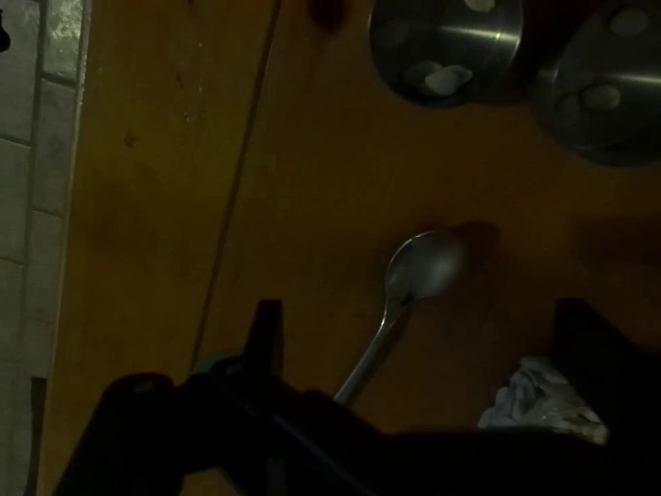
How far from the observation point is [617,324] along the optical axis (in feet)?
0.955

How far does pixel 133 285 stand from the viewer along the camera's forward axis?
0.282m

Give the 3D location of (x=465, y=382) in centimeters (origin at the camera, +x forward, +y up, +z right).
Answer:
(30.9, -8.2, 8.2)

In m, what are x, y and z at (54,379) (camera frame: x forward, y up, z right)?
(0.307, -0.080, -0.168)

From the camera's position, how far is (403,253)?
26.6cm

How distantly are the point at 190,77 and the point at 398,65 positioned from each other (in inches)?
3.82

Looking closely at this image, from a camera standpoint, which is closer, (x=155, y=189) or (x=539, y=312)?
(x=155, y=189)

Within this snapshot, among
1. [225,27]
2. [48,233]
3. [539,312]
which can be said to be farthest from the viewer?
[48,233]

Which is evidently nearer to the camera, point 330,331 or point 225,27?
point 225,27

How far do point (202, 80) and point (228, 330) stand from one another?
0.456 feet

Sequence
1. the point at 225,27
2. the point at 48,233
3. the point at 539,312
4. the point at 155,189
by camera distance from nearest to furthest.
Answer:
the point at 225,27 < the point at 155,189 < the point at 539,312 < the point at 48,233

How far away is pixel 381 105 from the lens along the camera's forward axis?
0.799 feet

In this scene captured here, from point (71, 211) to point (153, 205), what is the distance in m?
0.044

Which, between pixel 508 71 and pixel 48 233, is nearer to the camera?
pixel 508 71

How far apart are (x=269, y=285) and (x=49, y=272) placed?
3.758 feet

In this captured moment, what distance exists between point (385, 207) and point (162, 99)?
12.2cm

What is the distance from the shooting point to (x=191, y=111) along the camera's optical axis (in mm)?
244

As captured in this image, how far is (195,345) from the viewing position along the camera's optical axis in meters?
0.298

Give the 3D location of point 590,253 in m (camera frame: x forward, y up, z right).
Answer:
(0.274, -0.003, 0.140)

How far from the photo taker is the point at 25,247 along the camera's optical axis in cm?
119.1

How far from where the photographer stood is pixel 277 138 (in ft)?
0.821

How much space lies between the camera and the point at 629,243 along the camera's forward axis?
0.272 metres

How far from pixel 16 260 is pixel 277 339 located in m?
1.298
